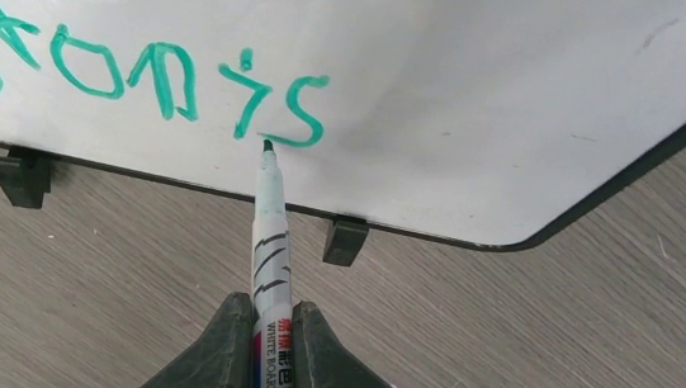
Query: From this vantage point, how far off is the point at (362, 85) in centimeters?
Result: 14.7 cm
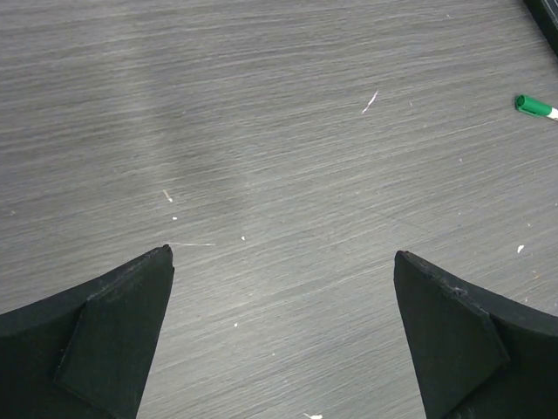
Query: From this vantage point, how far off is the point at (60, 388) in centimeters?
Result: 7.7 cm
